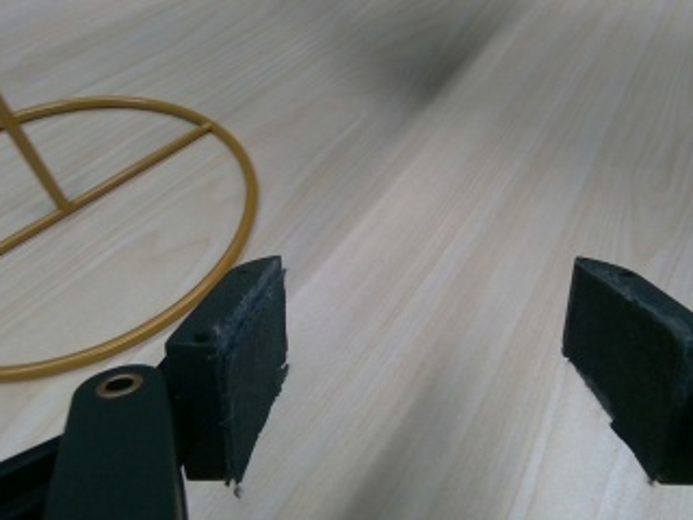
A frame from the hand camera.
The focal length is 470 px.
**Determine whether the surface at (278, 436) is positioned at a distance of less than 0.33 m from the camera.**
Yes

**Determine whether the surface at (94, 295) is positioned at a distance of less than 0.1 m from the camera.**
No

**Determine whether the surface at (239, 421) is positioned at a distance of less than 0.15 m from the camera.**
Yes

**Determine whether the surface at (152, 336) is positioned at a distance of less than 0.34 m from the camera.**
Yes

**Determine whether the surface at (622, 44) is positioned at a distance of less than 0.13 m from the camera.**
No

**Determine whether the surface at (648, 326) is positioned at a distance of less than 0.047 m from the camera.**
No

